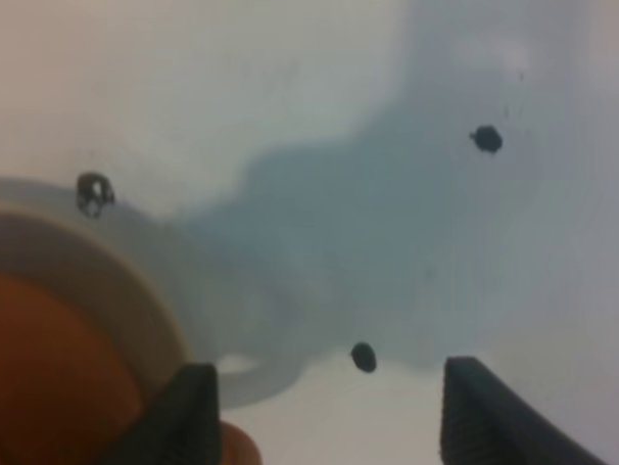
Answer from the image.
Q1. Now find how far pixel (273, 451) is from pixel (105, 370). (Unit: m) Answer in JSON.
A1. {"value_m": 0.052}

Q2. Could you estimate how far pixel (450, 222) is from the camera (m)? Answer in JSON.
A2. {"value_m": 0.177}

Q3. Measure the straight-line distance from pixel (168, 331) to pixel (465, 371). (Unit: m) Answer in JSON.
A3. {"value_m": 0.088}

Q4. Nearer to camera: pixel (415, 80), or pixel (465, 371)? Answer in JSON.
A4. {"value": "pixel (465, 371)"}

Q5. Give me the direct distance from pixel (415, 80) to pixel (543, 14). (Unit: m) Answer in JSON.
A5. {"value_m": 0.041}

